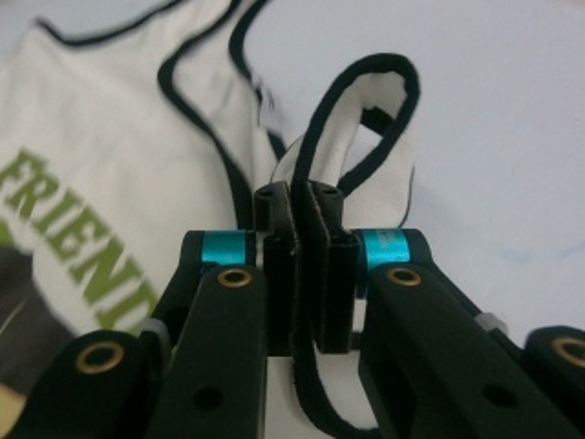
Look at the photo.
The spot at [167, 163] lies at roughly 19cm from the camera.
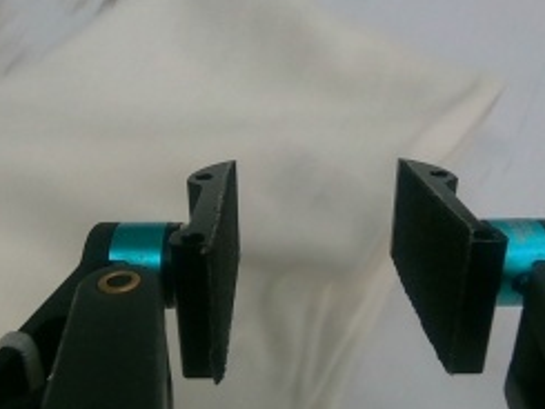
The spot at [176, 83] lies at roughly 20cm from the camera.
